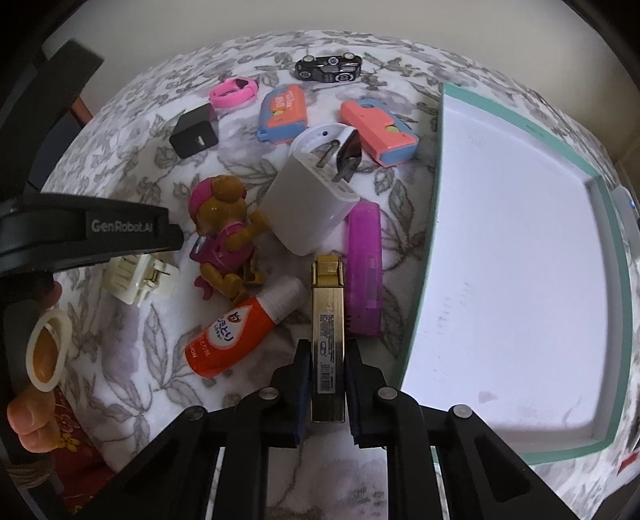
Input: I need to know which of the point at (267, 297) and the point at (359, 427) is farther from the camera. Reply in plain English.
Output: Comparing the point at (267, 297) with the point at (359, 427), the object at greater depth is the point at (267, 297).
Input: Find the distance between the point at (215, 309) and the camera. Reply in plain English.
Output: Measured from the camera, the point at (215, 309) is 141mm away.
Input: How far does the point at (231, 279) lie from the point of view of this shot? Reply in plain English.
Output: The point at (231, 279) is at a depth of 123mm.
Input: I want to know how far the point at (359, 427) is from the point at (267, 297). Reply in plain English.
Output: As the crow flies, the point at (359, 427) to the point at (267, 297) is 79mm.
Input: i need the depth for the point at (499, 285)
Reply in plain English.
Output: In camera coordinates, the point at (499, 285) has a depth of 130mm.
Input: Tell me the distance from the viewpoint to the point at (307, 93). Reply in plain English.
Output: Looking through the camera, the point at (307, 93) is about 204mm away.
